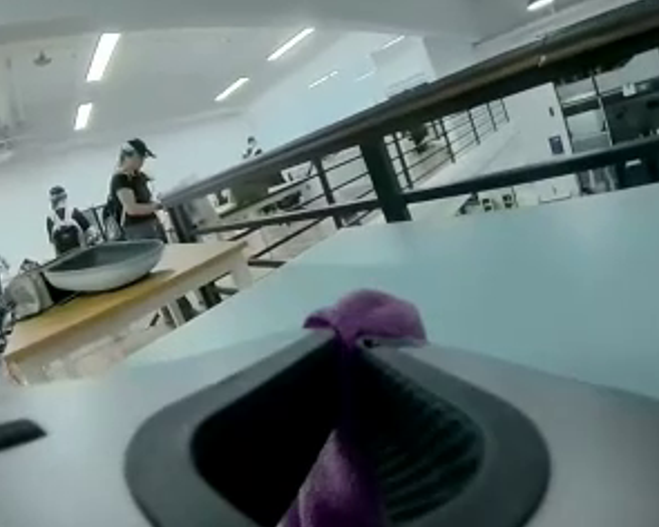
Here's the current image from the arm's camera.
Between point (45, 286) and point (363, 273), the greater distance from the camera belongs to point (45, 286).
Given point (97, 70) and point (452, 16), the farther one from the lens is point (452, 16).
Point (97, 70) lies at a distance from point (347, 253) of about 170.3 in.
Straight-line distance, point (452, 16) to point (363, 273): 231.2 in.
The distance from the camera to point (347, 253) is 27.3 in.
